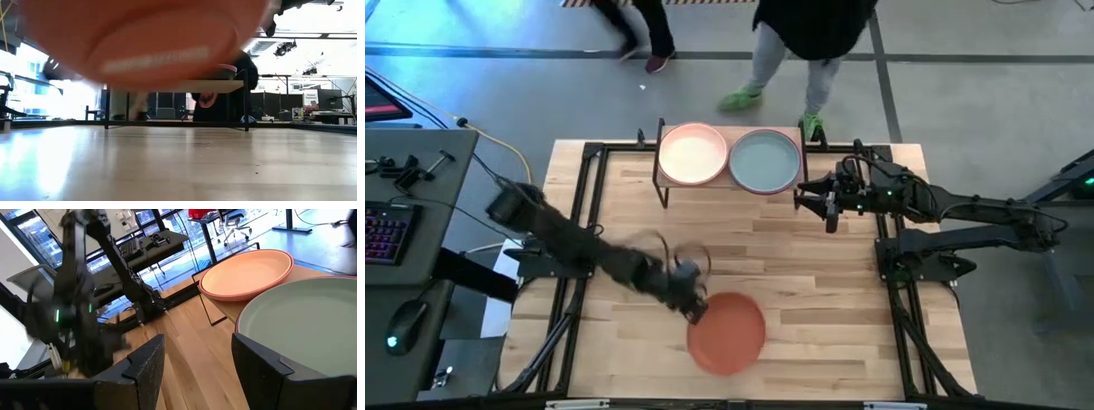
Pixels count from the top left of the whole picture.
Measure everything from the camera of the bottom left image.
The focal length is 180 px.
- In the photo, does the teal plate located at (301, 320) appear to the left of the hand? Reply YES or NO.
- NO
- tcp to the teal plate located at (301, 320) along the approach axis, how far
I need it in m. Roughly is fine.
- 0.15 m
